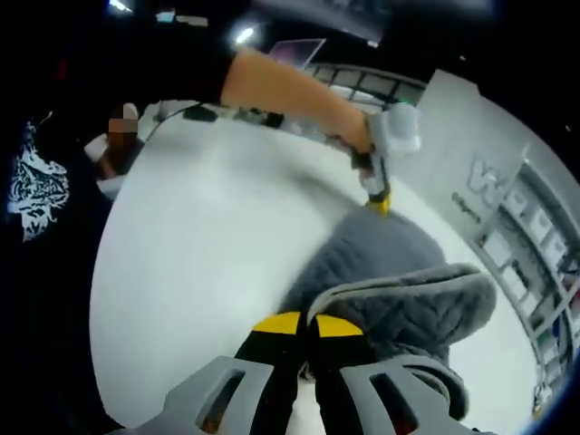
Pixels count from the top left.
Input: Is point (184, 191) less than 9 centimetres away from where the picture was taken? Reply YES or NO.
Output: NO
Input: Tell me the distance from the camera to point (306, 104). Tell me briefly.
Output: About 21.8 centimetres.
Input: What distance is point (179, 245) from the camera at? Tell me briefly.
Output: Maybe 12.7 centimetres.
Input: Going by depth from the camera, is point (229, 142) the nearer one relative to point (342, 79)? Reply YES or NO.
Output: YES
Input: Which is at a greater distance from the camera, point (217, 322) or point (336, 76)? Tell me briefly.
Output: Looks like point (336, 76).
